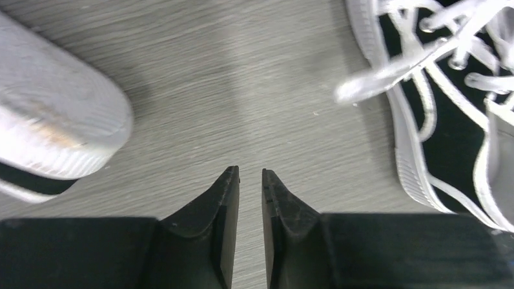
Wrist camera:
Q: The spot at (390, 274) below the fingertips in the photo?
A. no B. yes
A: B.
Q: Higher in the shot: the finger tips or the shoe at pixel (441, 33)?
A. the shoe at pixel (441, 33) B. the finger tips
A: A.
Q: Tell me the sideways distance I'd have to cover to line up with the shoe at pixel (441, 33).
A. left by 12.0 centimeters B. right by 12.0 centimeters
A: B.
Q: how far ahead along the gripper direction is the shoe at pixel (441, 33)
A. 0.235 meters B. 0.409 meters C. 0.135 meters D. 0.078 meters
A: D.
